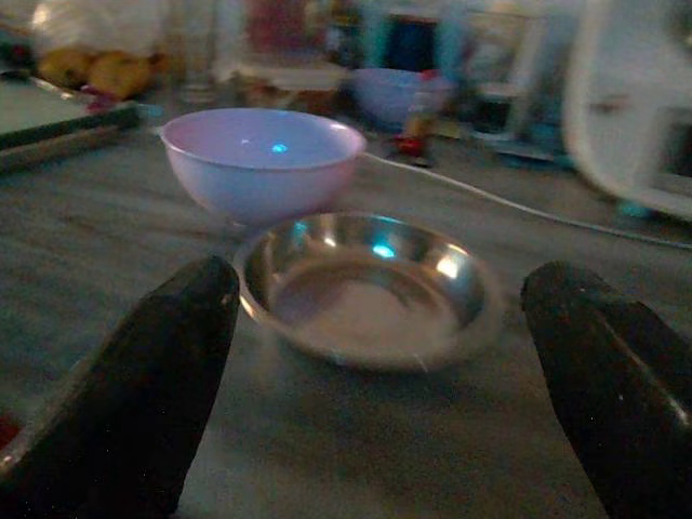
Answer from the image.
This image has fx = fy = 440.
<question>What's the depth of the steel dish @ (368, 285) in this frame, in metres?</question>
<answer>0.248 m from the camera.</answer>
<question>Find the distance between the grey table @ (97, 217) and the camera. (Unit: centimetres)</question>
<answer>Close to 31.3 cm.</answer>
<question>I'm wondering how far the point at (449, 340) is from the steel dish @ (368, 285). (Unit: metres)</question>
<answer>0.059 m or so.</answer>
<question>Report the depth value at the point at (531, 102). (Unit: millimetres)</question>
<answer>Roughly 581 mm from the viewpoint.</answer>
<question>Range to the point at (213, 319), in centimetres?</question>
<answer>Close to 8.2 cm.</answer>
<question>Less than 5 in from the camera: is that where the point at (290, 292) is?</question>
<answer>nope</answer>
